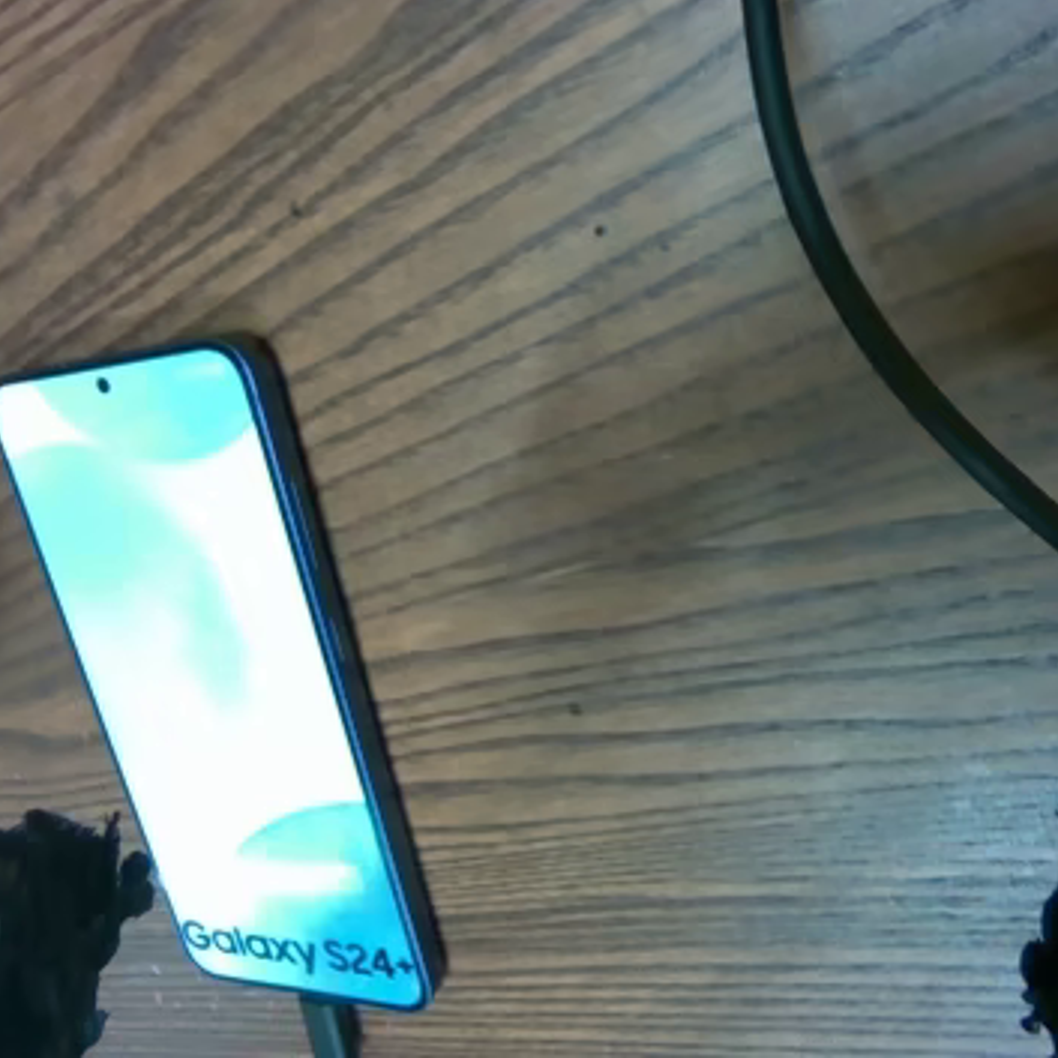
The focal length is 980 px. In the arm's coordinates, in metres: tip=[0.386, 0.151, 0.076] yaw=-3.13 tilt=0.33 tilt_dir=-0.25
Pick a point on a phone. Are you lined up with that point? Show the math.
Phone: at (145, 439)
Spot straight below the gripper: (753, 554)
Gap right in the image ≈ -0.127 m
Gap up in the image ≈ 0.011 m
Image right, in the arm's axes = (cos(yaw), sin(yaw)) = (cos(-3.13), sin(-3.13)) = (-1.000, -0.012)
Image up, in the arm's axes = (-sin(yaw), cos(yaw)) = (0.012, -1.000)
Move = gap right × image right + gap up × image up = -0.127 × (-1.000, -0.012) + 0.011 × (0.012, -1.000) = (0.127, -0.009) m
Target = tip + move = (0.386, 0.151) + (0.127, -0.009) = (0.513, 0.142) m
Distance to move = √(0.127² + (-0.009)²) = 0.127 m
Lined up (within 0.02 m)? 0.127 ≥ 0.02, so no
